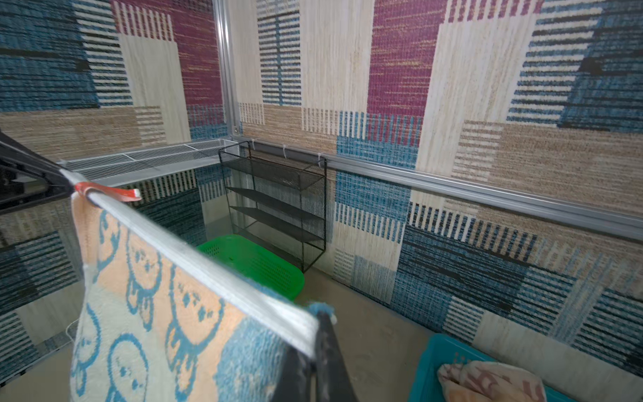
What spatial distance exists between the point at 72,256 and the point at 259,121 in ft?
1.990

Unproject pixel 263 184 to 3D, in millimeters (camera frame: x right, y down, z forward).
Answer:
(-217, -59, 877)

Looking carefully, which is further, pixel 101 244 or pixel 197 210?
pixel 197 210

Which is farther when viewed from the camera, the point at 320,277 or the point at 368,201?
the point at 320,277

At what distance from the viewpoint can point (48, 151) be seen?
0.502 m

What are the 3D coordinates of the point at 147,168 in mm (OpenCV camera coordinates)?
(-472, -83, 625)

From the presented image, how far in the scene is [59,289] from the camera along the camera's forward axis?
574mm

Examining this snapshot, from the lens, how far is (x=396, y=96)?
0.534 metres

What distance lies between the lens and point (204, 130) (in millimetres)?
784

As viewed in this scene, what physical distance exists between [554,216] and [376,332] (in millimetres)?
445

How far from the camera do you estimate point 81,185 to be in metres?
0.173

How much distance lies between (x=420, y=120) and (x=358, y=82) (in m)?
0.167

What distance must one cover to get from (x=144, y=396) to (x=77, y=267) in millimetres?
672

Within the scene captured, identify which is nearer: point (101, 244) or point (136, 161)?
point (101, 244)

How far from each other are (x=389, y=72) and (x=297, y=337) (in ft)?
1.844

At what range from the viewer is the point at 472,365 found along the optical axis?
47.0cm

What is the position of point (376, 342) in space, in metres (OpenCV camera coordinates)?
(0.136, 0.331, 0.611)

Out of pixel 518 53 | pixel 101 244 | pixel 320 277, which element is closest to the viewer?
pixel 101 244

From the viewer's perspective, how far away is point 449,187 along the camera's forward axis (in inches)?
20.43

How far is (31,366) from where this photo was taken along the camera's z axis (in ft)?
1.726

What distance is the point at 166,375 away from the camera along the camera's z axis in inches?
5.59

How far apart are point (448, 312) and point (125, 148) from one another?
3.095 feet

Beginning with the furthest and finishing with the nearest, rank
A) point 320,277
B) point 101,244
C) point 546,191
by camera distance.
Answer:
point 320,277 > point 546,191 > point 101,244
